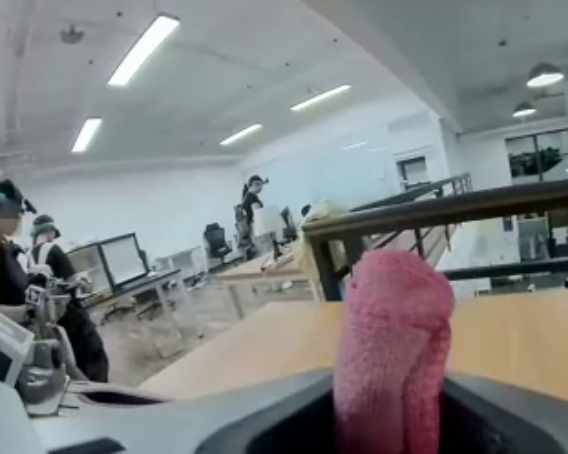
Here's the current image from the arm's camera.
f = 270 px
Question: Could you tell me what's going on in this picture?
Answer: A fuzzy pink cloth is held up close to the camera by a dark gripper, while people stand around desks and monitors in a white-walled room behind a railing.

Question: what depth is the point at (x=384, y=323) at
Answer: 0.08 metres

Question: Please report how much more distance separates the camera from point (x=557, y=265) than from point (x=431, y=341).
Answer: 0.42 metres

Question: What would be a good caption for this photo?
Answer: A gripper holds a pink cloth in a bright, open office workspace.

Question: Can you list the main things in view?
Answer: Pink cloth, gripper, people, desks, monitors, office chair, railing, ceiling lights

